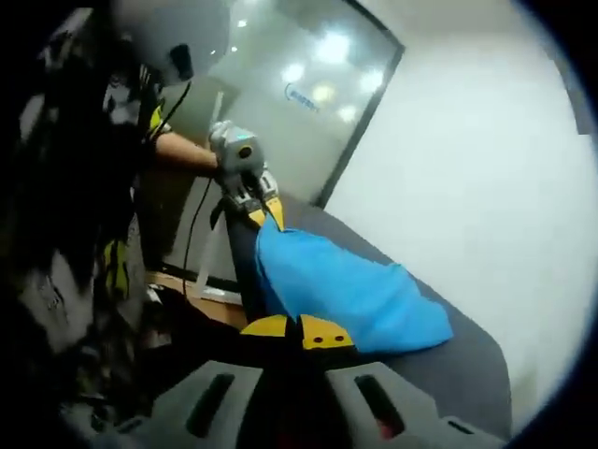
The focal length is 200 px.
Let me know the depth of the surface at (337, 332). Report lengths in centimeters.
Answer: 8.5 centimeters
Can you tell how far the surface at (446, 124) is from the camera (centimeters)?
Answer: 67.0 centimeters
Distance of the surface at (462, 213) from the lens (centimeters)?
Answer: 56.3 centimeters
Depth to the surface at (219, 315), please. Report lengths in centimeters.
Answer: 103.2 centimeters
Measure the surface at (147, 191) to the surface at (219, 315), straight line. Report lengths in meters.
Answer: 0.846 meters
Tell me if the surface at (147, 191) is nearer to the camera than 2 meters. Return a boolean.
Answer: True
